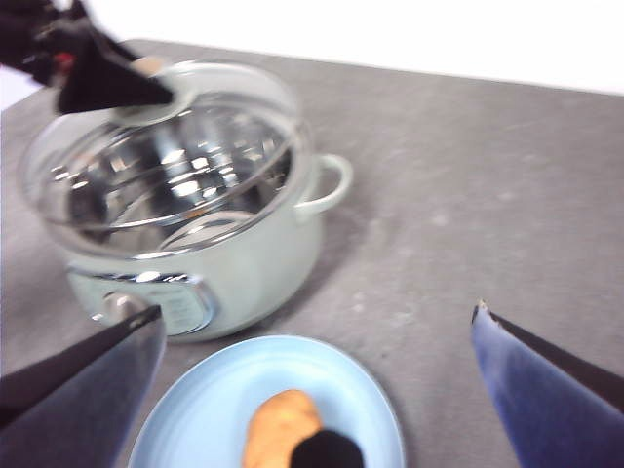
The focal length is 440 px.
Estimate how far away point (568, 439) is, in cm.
9.1
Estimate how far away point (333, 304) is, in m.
0.436
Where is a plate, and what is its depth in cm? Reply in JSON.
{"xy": [210, 400], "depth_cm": 37.0}
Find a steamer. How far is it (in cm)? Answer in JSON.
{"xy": [254, 257], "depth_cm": 35.2}
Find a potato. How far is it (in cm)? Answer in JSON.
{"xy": [281, 427], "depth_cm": 29.9}
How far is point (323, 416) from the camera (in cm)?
35.6
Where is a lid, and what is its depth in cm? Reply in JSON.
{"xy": [176, 157], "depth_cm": 48.1}
